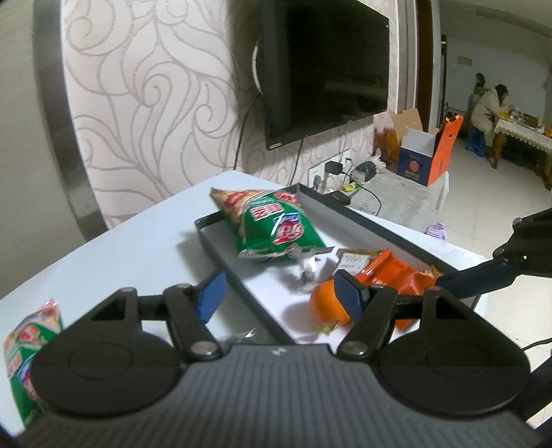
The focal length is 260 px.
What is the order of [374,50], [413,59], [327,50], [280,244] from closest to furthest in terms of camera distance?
[280,244] < [327,50] < [374,50] < [413,59]

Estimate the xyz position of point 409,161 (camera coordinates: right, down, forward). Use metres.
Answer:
(0.698, -0.281, 1.218)

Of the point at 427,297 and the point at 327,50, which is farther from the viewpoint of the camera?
the point at 327,50

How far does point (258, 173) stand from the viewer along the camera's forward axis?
0.776 metres

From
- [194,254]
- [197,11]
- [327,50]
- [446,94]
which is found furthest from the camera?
[446,94]

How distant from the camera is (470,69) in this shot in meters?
3.085

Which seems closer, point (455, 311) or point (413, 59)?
point (455, 311)

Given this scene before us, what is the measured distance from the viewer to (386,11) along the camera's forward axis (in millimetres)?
1058

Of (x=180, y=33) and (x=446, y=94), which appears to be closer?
(x=180, y=33)

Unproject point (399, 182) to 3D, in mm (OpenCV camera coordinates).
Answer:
(627, -166, 1222)

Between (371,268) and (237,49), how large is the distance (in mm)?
615

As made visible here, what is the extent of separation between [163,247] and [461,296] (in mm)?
340

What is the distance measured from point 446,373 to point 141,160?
22.92 inches

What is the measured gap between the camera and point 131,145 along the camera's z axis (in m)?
0.458

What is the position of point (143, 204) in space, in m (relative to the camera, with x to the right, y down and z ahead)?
(-0.311, -0.022, 0.524)

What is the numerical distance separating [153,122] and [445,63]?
4.936 metres

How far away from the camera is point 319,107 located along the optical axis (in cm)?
76.1

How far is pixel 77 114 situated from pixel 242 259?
41.9 centimetres

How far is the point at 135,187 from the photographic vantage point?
19.59 inches

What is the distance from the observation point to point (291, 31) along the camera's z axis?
553 mm

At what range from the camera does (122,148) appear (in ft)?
1.461

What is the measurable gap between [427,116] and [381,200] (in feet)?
7.173

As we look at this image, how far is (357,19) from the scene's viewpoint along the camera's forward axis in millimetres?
743
